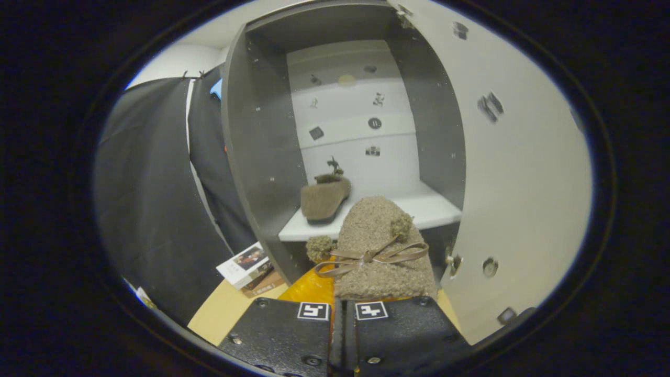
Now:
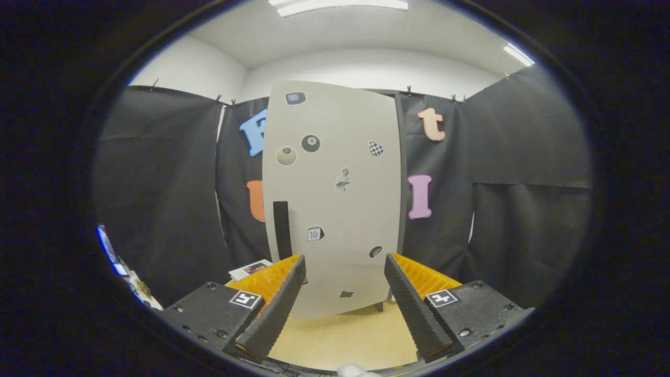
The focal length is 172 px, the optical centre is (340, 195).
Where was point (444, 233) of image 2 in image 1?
hidden
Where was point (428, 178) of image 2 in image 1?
hidden
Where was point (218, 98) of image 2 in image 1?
[184, 74]
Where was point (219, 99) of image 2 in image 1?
[185, 75]
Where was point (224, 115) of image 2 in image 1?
[193, 88]
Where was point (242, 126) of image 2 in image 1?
[212, 90]
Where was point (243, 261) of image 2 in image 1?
[244, 246]
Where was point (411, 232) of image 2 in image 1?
hidden
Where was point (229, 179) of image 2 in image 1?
[205, 150]
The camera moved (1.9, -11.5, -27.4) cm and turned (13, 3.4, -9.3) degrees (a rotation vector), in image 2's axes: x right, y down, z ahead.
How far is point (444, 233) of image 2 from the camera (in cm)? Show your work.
In image 1: hidden, so can't triangulate
Depth ≈ 100.3 cm
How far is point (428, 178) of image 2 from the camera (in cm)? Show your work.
In image 1: hidden, so can't triangulate
Depth ≈ 97.9 cm
